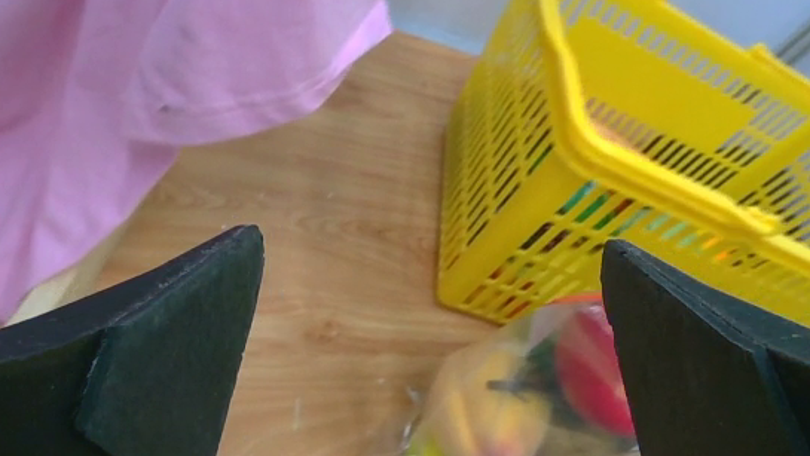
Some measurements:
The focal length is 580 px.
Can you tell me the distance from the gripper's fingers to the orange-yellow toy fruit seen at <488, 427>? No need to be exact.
0.23 m

